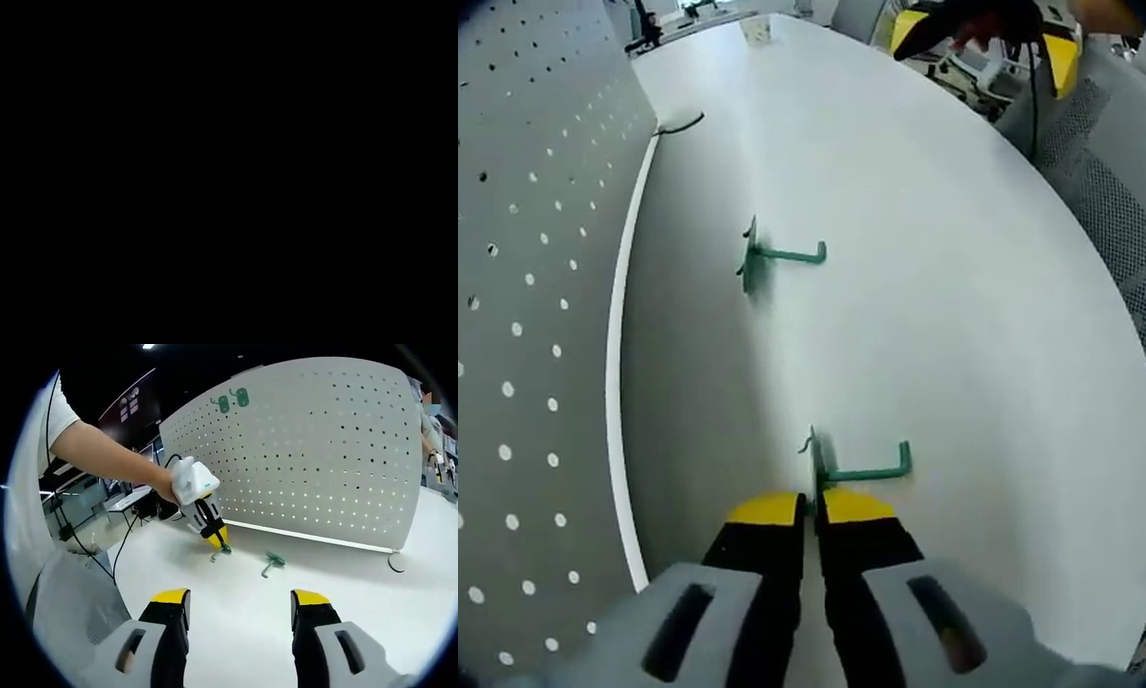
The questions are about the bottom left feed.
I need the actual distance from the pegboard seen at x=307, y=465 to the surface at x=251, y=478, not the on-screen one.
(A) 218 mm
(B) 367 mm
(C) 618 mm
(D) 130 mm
D
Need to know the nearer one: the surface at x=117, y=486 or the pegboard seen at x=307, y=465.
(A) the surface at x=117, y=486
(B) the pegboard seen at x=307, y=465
B
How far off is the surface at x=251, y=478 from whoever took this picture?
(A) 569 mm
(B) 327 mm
B
